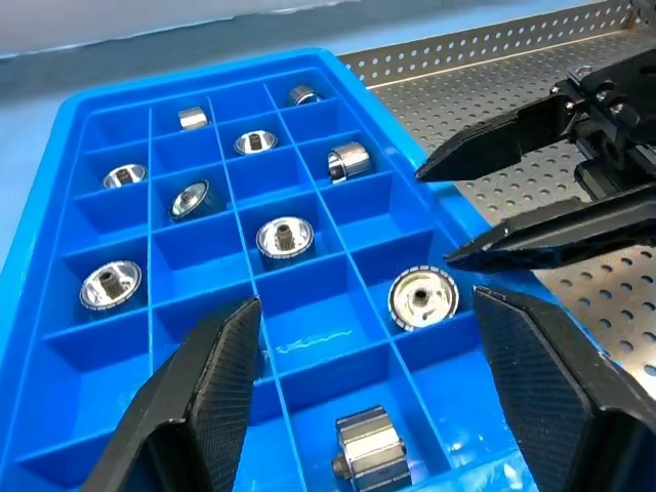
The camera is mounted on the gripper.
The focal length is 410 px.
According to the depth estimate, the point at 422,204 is 22 centimetres from the camera.
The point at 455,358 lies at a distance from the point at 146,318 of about 15 centimetres.
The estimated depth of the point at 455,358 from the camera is 19 centimetres.
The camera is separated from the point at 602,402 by 6 centimetres.
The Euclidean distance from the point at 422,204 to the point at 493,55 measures 34 centimetres.
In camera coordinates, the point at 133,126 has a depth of 32 centimetres.
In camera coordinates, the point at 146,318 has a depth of 19 centimetres.
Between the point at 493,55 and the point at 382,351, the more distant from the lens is the point at 493,55.
